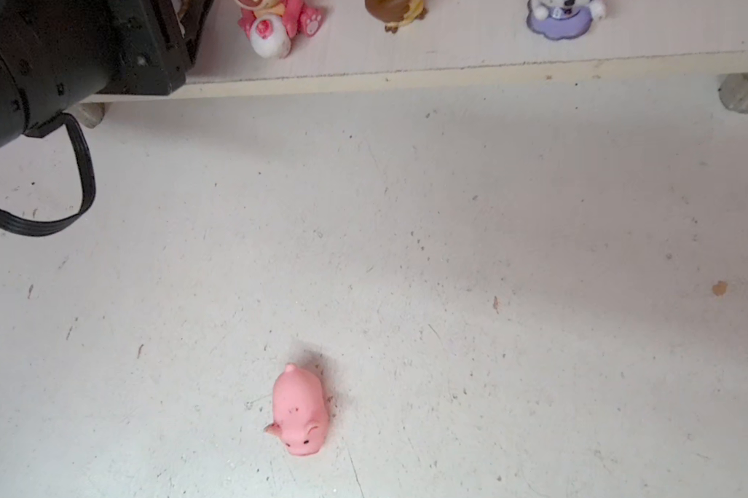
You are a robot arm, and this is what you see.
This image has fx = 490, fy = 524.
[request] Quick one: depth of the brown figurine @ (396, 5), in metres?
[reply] 0.252
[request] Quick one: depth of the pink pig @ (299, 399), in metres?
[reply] 0.286
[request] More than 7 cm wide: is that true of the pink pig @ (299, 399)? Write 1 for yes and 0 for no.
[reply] 0
